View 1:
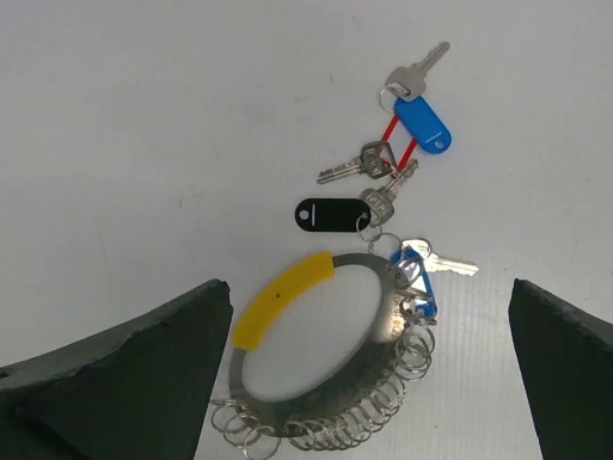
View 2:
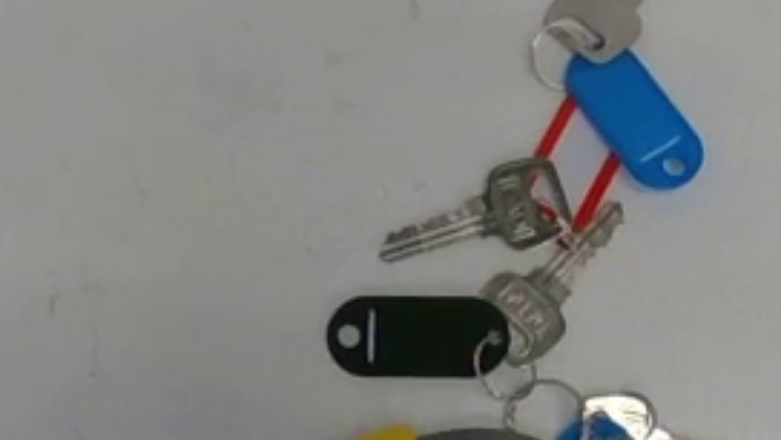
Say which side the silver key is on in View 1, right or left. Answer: right
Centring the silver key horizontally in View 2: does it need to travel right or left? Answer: left
